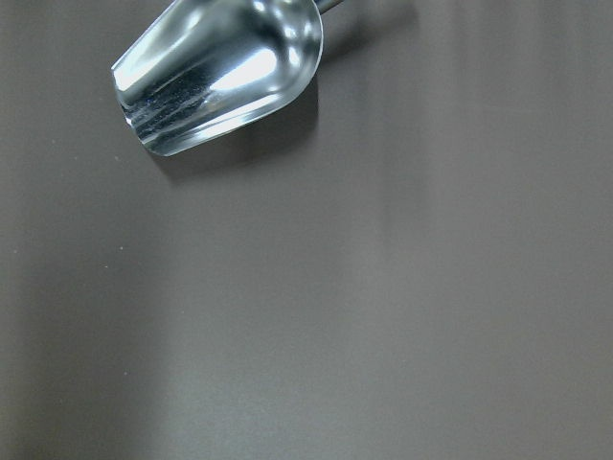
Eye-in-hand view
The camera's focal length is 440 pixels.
What's the camera's distance to the surface at 195,404, in cm? Reply in plain English.
In camera coordinates, the surface at 195,404 has a depth of 31 centimetres.
How far is the surface at 532,315 from me, looking through this camera, in cm? Reply in plain English.
The surface at 532,315 has a depth from the camera of 34 centimetres.
Quick check: how far is the surface at 268,81 from the surface at 532,315, in cm? Reply in plain English.
The segment joining the surface at 268,81 and the surface at 532,315 has a length of 26 centimetres.
What depth would a depth sensor at the camera report for the surface at 388,166, in cm? Reply in plain English.
Looking through the camera, the surface at 388,166 is about 33 centimetres away.
Are the camera and the surface at 7,432 separated by more than 10 centimetres? Yes or no?
Yes.
